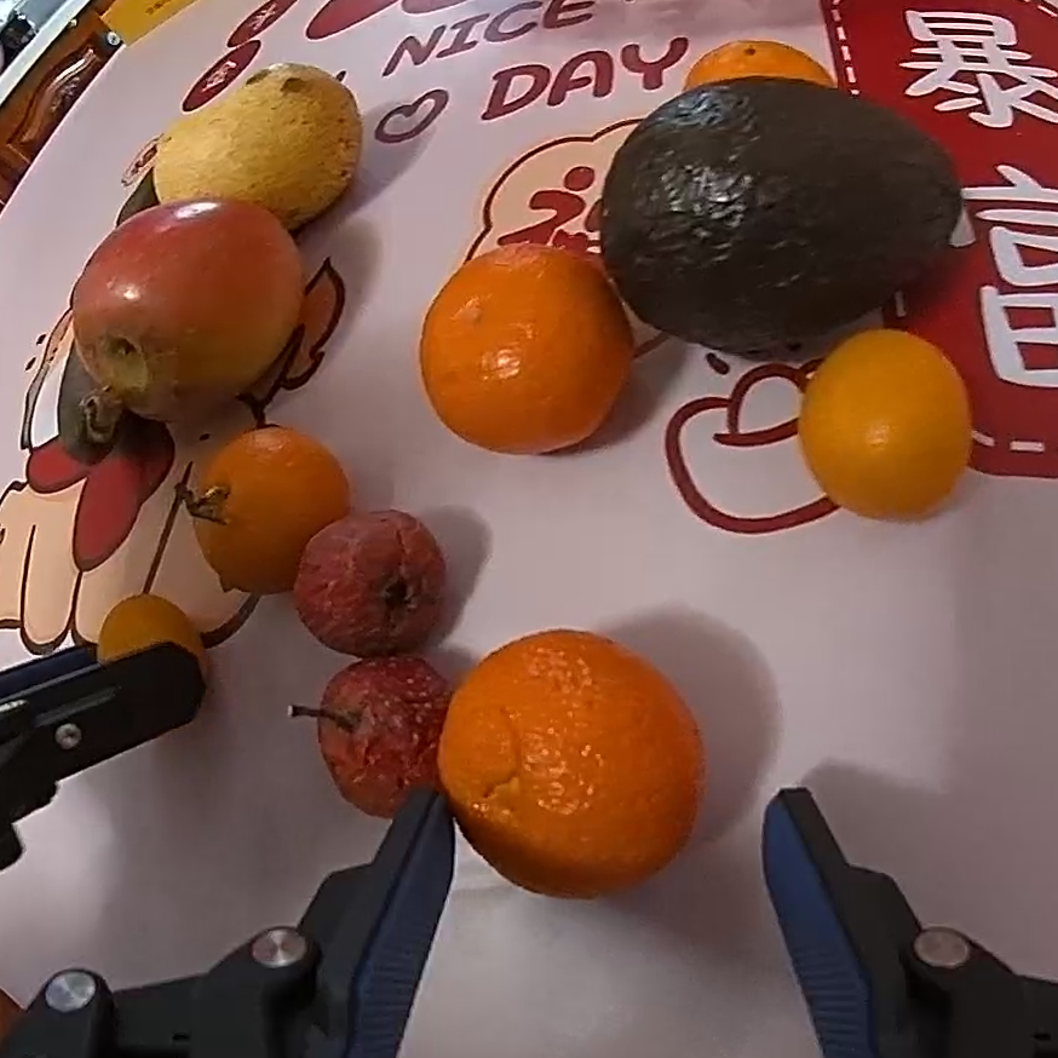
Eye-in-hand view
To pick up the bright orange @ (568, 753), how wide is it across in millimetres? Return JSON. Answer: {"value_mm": 39}
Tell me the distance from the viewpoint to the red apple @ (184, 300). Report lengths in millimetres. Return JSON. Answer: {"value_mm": 153}
